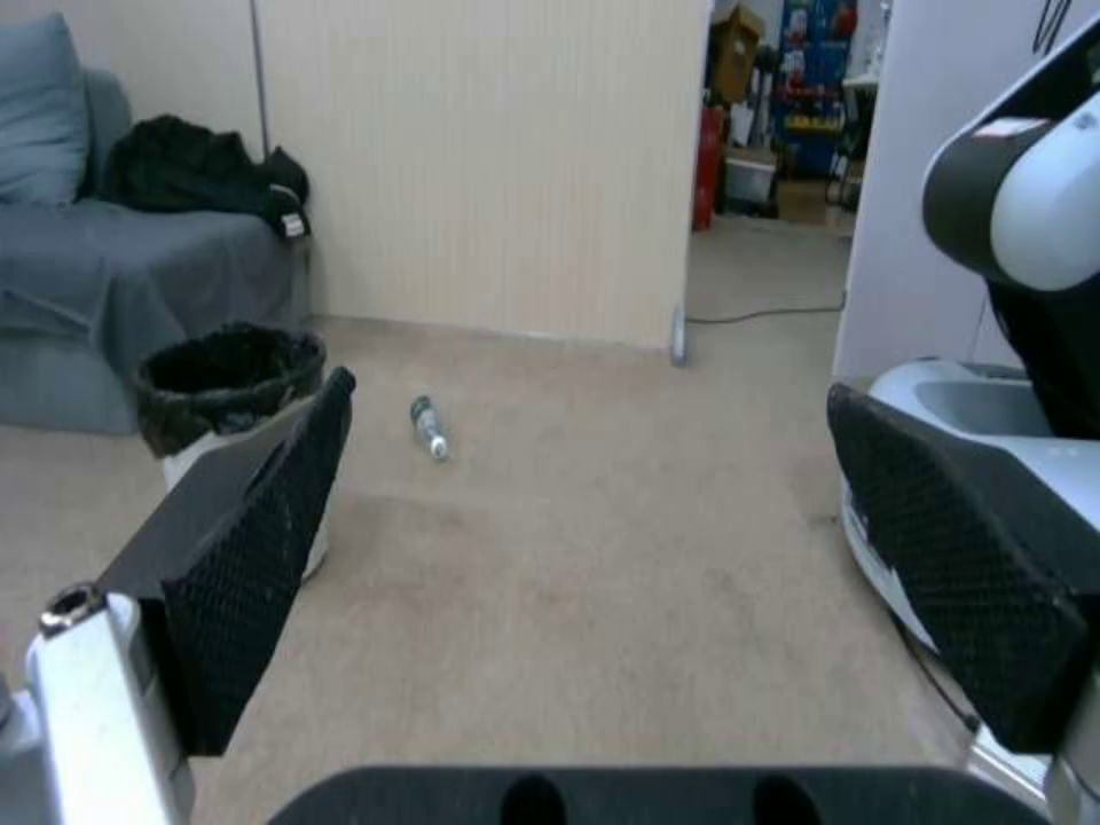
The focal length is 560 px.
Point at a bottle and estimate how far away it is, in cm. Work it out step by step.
Position in the image: (425, 416)
Edge pixels: (417, 398), (442, 460)
Span in the image = sqrt((442 - 417)^2 + (460 - 398)^2) = 67 px
Physical span: about 13.8 cm
Distance from the camera = focal length * physical span / span in the image = 560 * 13.8 / 67 = 115.3 cm
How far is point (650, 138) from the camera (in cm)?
163.4
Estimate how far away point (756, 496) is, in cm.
110.5
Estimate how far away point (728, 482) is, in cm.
114.2
